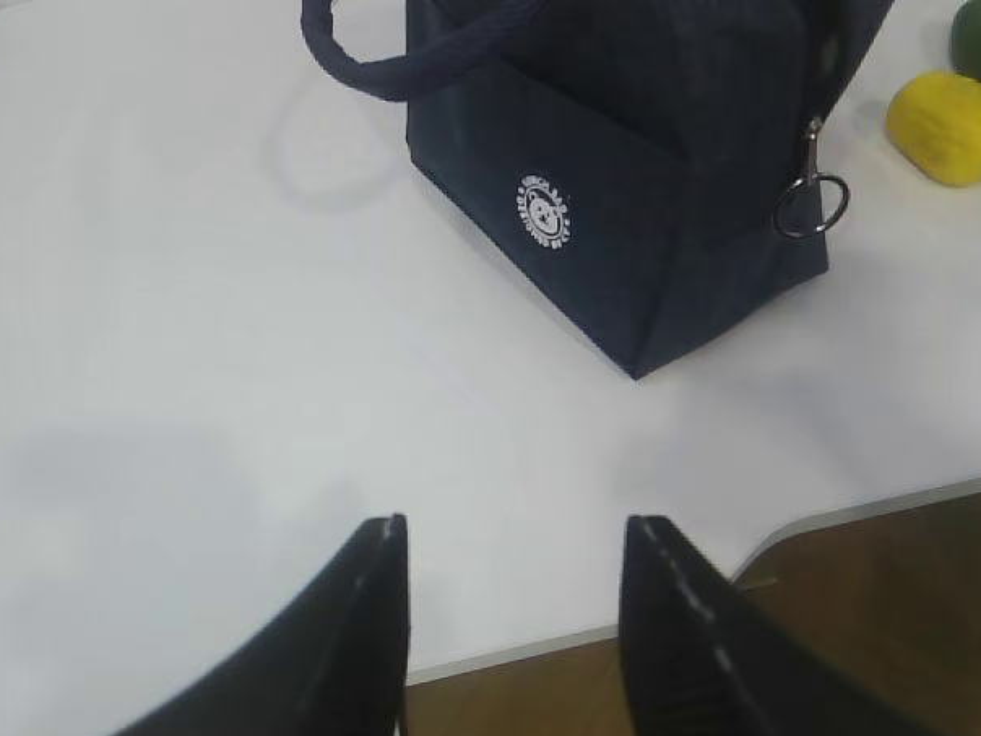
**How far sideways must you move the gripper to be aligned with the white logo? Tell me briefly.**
About 0.6 inches to the right.

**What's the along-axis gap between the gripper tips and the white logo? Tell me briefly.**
10.7 inches ahead.

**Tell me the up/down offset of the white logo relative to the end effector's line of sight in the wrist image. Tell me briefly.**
Estimate: 0.3 inches up.

